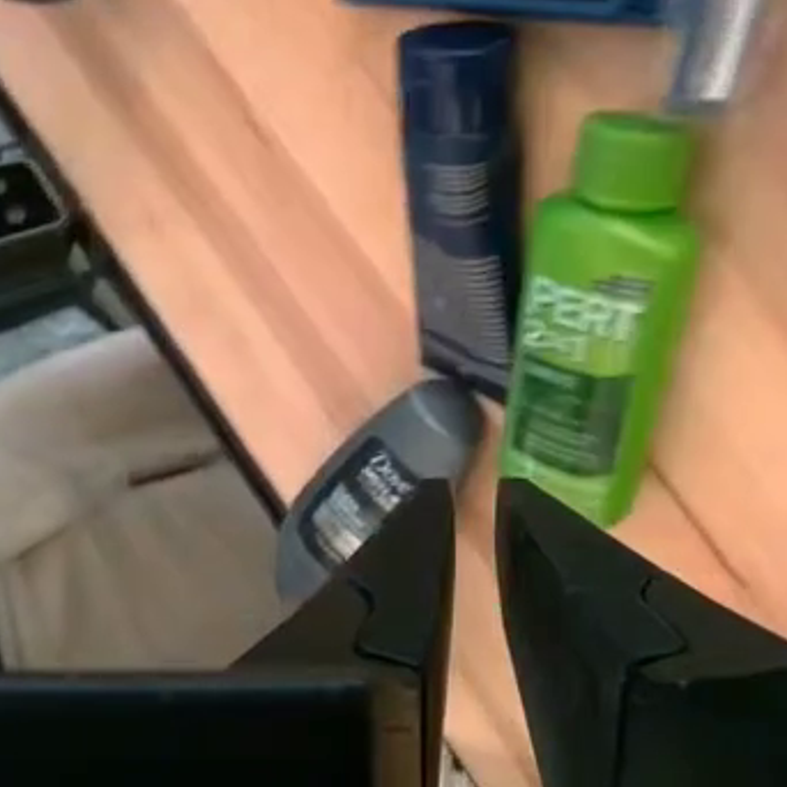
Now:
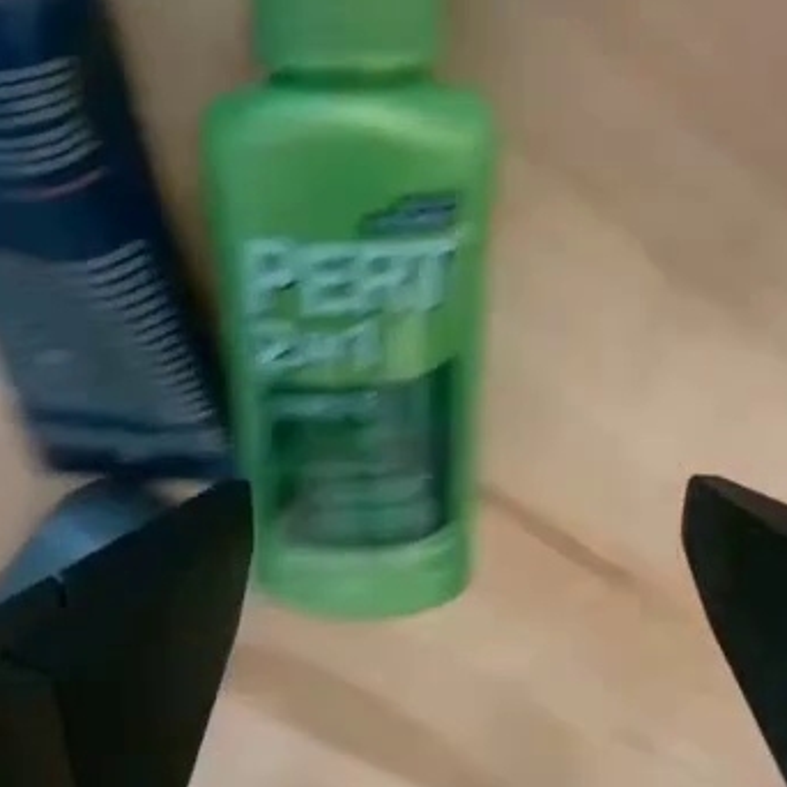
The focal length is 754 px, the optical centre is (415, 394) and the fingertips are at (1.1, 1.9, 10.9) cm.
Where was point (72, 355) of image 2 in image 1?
[447, 304]
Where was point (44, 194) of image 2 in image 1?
[455, 224]
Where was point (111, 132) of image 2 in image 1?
[503, 195]
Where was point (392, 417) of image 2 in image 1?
[586, 395]
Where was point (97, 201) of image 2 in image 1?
[480, 232]
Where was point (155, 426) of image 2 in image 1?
[478, 358]
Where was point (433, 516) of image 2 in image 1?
[602, 466]
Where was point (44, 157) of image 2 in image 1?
[465, 203]
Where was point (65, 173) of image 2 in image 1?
[472, 213]
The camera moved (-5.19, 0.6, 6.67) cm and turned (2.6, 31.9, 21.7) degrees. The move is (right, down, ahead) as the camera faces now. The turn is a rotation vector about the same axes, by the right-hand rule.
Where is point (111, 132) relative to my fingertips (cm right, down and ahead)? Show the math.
Same point in image 1: (503, 195)
Lens distortion: small
Corrected for the turn = (503, 195) rotated by (-2.6, -31.9, -21.7) degrees = (-16, 275)
Parallax in y = 275 - 132 = 143 px
Pixels from centre = 275 - 394 = -119 px
Depth = (focal length * move down - pixels from centre * move ahead) / parallax = (754 * 0.6 - (-119) * 6.67) / 143 = (452.4 - (-793.73)) / 143 = 1246.13 / 143 = 8.7 cm
Right of the camera = (x - centre x) * depth / focal length = (111 - 415) * 8.7 / 754 = -3.5 cm
Down from the camera = (y - centre y) * depth / focal length = (132 - 394) * 8.7 / 754 = -3.0 cm
From the fingertips = (right, down, depth) - fingertips = (-3.5, -3.0, 8.7) - (1.1, 1.9, 10.9) = (-4.6, -4.9, -2.2) cm
Between the fingers? no
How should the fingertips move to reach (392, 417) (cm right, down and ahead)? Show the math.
Same point in image 1: (586, 395)
Lens distortion: small
Corrected for the turn = (586, 395) rotated by (-2.6, -31.9, -21.7) degrees = (159, 447)
Parallax in x = 159 - 392 = -233 px
Pixels from centre = 159 - 415 = -256 px
Depth = (focal length * move right - pixels from centre * move ahead) / parallax = (754 * (-5.19) - (-256) * 6.67) / (-233) = (-3913.26 - (-1707.52)) / (-233) = -2205.74 / (-233) = 9.5 cm
Right of the camera = (x - centre x) * depth / focal length = (392 - 415) * 9.5 / 754 = -0.3 cm
Down from the camera = (y - centre y) * depth / focal length = (417 - 394) * 9.5 / 754 = 0.3 cm
From the fingertips = (right, down, depth) - fingertips = (-0.3, 0.3, 9.5) - (1.1, 1.9, 10.9) = (-1.4, -1.6, -1.4) cm
Between the fingers? no
